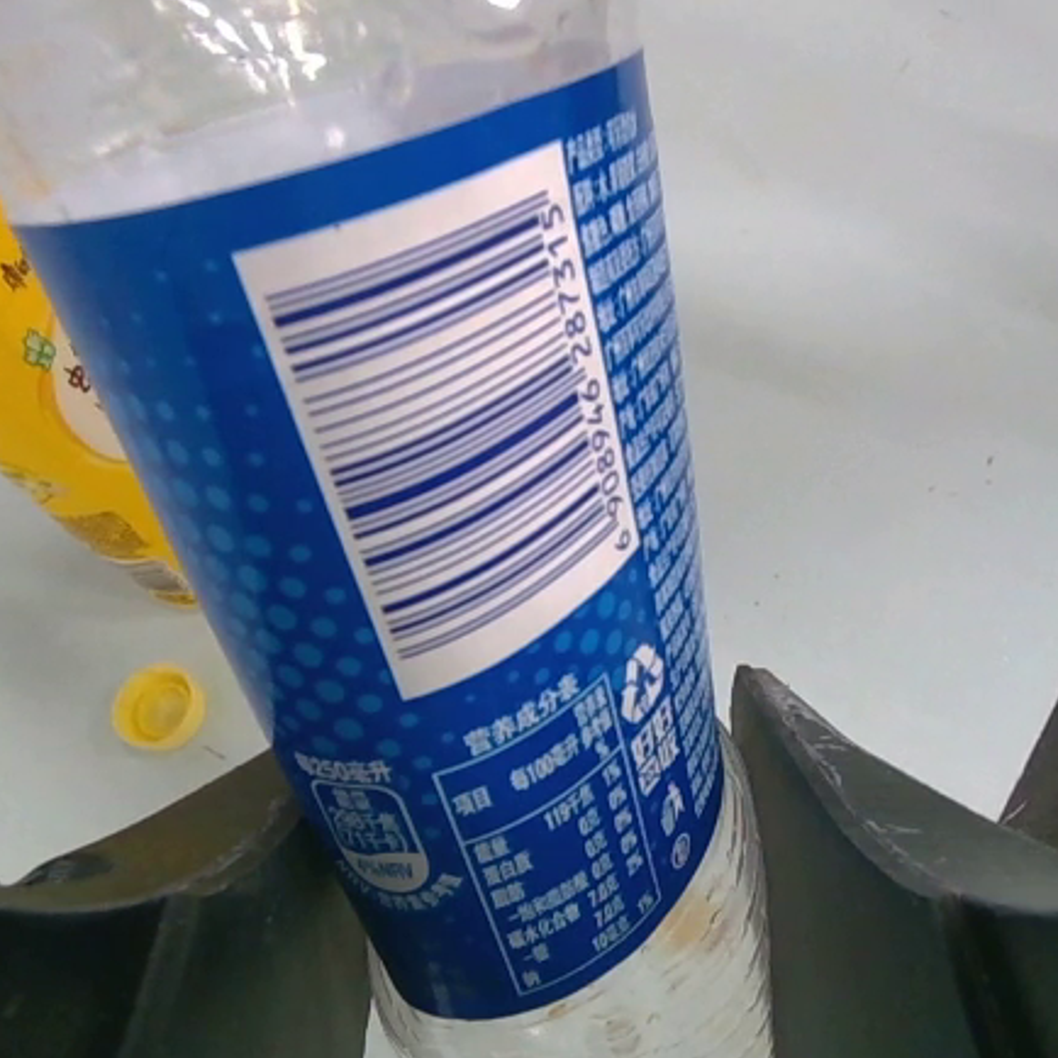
- Looking at the picture, what's the actual width of the yellow cap? I need it in m. Answer in JSON.
- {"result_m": 0.034}
- what depth is the yellow cap at
I need it in m. Answer in JSON.
- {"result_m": 0.345}
